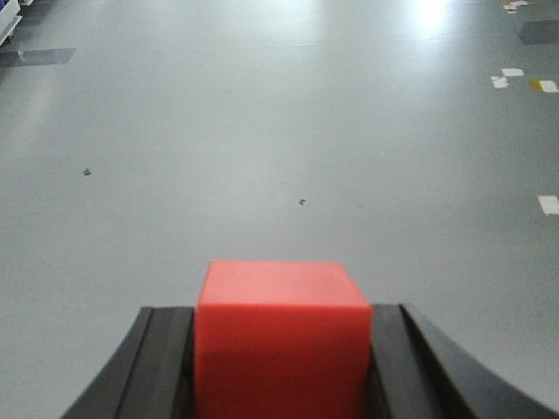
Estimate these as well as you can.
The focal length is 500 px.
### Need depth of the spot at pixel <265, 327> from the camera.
That's 96 millimetres.

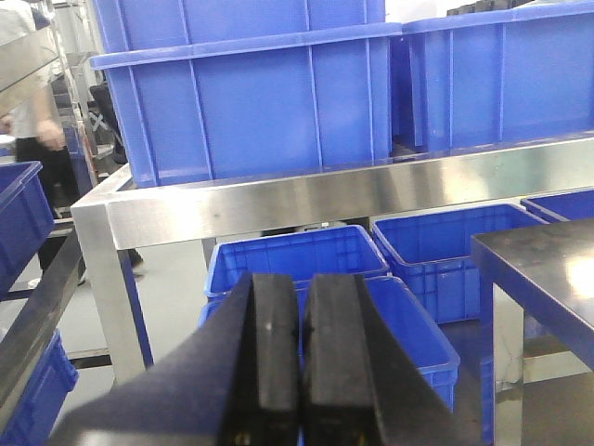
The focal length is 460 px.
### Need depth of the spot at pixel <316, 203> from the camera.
That's 527 millimetres.

